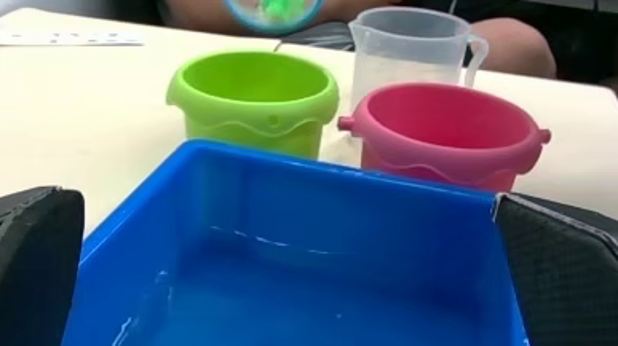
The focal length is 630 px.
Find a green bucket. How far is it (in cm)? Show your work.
Pixel: (251, 115)
Endpoints: (170, 84), (336, 112)
Size in the image = √((336 − 170)² + (112 − 84)²) = 168 px
Actual size ≈ 10.9 cm
Depth = focal length × actual size / size in the image = 630 × 10.9 / 168 = 40.9 cm
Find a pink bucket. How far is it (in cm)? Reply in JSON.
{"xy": [446, 133], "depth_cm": 44.2}
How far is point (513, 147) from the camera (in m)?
0.352
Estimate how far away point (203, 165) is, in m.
0.360
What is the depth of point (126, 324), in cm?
30.6
